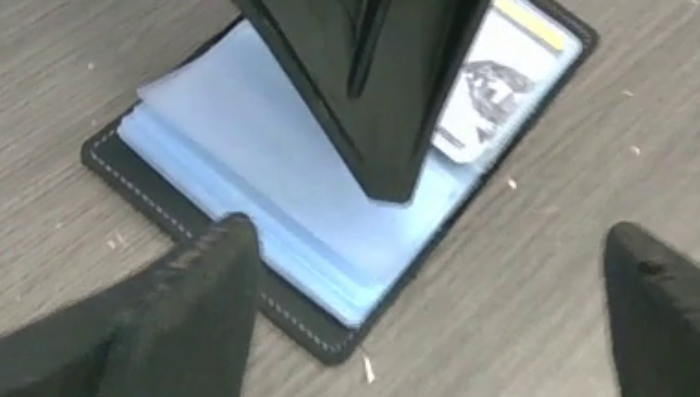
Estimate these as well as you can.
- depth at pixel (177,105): 10 inches
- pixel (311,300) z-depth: 9 inches
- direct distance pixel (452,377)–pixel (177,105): 5 inches
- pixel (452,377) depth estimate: 10 inches
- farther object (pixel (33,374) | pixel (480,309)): pixel (480,309)
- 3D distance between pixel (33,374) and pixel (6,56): 8 inches
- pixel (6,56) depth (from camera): 11 inches
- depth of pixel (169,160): 10 inches
